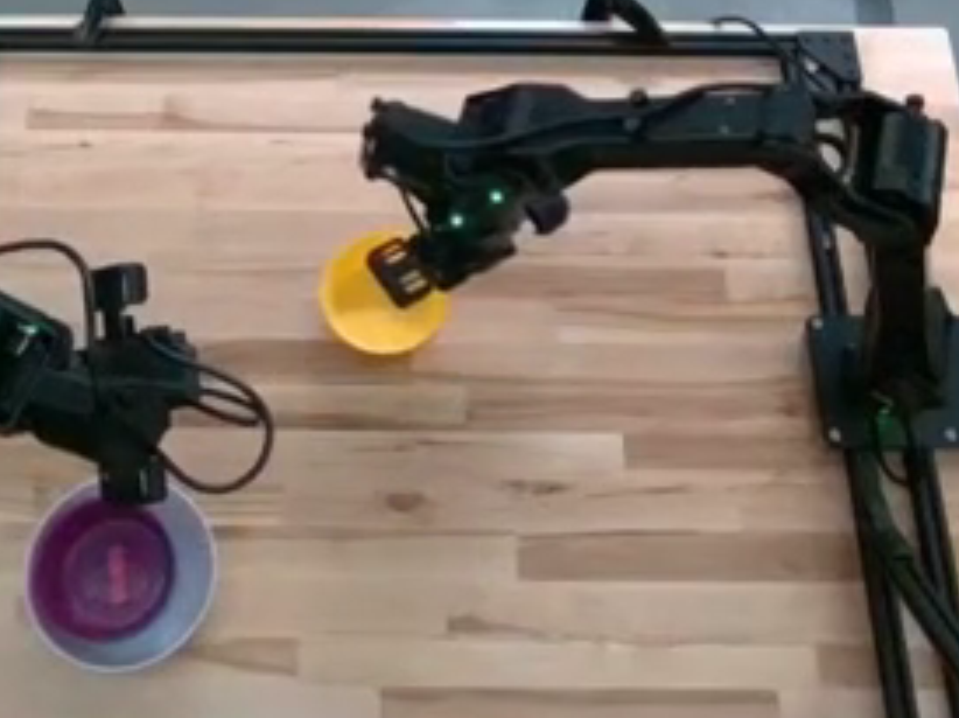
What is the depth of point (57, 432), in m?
0.711
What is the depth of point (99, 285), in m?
0.856
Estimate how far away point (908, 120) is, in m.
0.722
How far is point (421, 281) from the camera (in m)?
0.926
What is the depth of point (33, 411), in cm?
72.0
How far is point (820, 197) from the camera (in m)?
0.719
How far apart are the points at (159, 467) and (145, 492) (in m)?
0.020
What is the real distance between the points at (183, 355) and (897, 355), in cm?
56.9
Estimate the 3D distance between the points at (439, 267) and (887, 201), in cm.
36.4
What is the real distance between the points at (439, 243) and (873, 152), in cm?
35.6
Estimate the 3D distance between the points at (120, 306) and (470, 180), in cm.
27.9
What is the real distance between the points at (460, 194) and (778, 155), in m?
0.267
